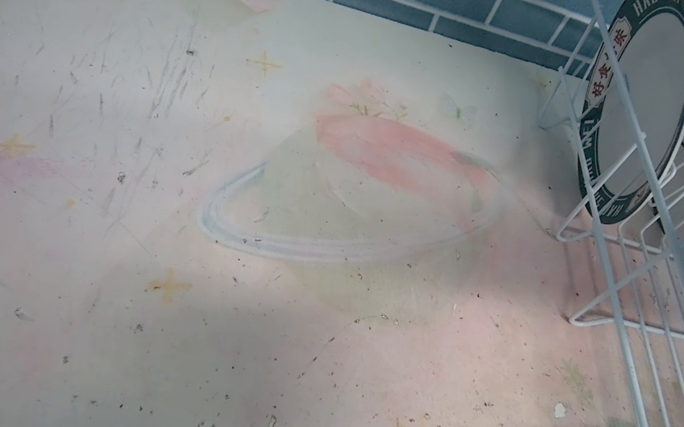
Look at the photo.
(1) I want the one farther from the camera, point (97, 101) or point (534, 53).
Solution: point (534, 53)
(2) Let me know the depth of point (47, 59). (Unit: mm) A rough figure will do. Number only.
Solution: 338
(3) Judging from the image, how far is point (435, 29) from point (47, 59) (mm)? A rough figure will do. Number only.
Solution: 396
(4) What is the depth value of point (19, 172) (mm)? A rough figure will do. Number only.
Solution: 279
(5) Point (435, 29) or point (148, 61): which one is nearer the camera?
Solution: point (148, 61)
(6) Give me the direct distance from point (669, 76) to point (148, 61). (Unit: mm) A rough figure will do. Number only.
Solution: 409
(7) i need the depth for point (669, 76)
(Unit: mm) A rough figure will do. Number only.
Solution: 293
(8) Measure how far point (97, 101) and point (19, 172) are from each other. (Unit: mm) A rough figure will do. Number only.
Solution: 73
